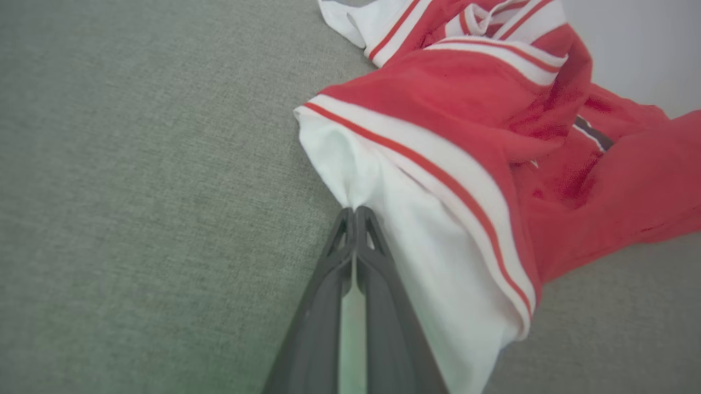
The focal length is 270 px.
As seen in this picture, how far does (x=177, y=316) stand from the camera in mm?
98

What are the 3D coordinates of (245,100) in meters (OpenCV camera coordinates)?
(-0.057, -0.058, 0.142)

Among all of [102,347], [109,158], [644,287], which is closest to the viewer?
[102,347]

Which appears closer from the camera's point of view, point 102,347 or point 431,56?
point 102,347

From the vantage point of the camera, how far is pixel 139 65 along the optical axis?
0.135 meters

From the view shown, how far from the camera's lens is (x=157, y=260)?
102 mm

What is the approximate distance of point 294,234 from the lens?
0.119 m

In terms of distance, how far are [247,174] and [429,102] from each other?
92 mm

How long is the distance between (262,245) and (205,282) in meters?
0.026

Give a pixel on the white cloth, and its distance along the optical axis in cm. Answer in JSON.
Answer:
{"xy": [383, 197], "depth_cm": 10.9}

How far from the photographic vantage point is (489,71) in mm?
141

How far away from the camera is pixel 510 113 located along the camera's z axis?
5.45 inches

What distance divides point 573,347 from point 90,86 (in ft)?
0.901

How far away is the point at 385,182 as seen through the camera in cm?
10.9

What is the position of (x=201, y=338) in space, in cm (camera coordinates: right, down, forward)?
(-5.6, 4.9, 9.8)

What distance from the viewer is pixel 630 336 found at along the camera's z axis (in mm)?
143

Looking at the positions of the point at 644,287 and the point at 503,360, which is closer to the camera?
the point at 503,360

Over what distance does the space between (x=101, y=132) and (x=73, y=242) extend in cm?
5.1
